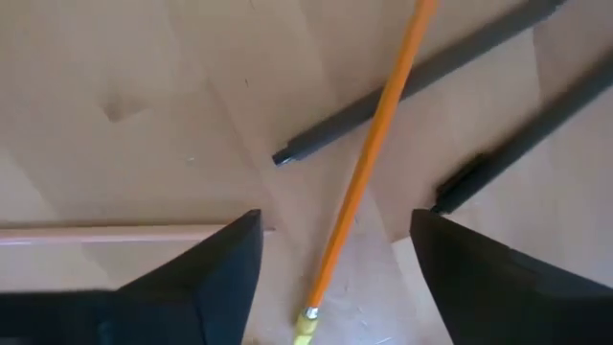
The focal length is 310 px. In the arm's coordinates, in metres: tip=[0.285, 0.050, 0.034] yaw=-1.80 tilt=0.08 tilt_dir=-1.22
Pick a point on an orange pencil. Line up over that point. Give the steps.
Orange pencil: at (369, 164)
Where the gripper would land: (320, 181)
Error right in the image ≈ 0.018 m
Error up in the image ≈ 0.014 m
Image right, in the arm's axes = (cos(yaw), sin(yaw)) = (cos(-1.80), sin(-1.80)) = (-0.227, -0.974)
Image up, in the arm's axes = (-sin(yaw), cos(yaw)) = (0.974, -0.227)
Move = error right · image right + error up · image up = 0.018 · (-0.227, -0.974) + 0.014 · (0.974, -0.227) = (0.010, -0.021) m
New position = tip + move = (0.285, 0.050) + (0.010, -0.021) = (0.295, 0.029) m
Distance to move = √(0.010² + (-0.021)²) = 0.023 m
Already lined up (within 0.02 m)? 0.023 ≥ 0.02, so no
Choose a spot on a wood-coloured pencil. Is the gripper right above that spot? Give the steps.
Wood-coloured pencil: at (115, 233)
Where the gripper would land: (320, 181)
Error right in the image ≈ -0.101 m
Error up in the image ≈ -0.024 m
Image right, in the arm's axes = (cos(yaw), sin(yaw)) = (cos(-1.80), sin(-1.80)) = (-0.227, -0.974)
Image up, in the arm's axes = (-sin(yaw), cos(yaw)) = (0.974, -0.227)
Move = error right · image right + error up · image up = -0.101 · (-0.227, -0.974) + (-0.024) · (0.974, -0.227) = (0.000, 0.104) m
New position = tip + move = (0.285, 0.050) + (0.000, 0.104) = (0.285, 0.154) m
Distance to move = √(0.000² + 0.104²) = 0.104 m
Lined up (within 0.02 m)? 0.104 ≥ 0.02, so no
